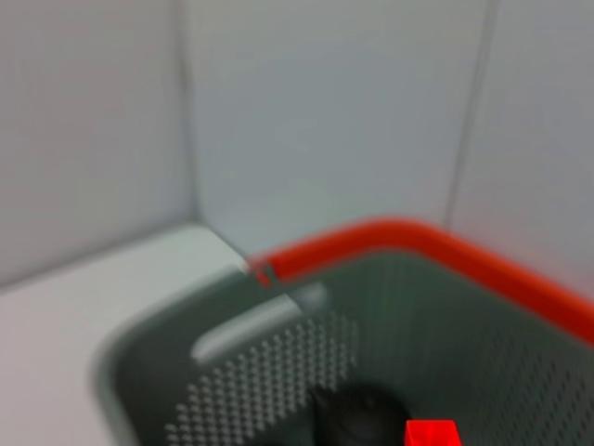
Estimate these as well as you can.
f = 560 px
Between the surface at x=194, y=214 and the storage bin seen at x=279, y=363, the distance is 36cm.
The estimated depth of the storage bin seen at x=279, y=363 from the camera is 43cm.
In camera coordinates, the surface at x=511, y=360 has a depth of 38cm.
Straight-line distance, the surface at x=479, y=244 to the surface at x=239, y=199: 33cm.
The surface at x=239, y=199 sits 65cm from the camera.
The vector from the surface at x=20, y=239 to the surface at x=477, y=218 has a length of 50cm.
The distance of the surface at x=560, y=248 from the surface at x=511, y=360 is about 8cm.
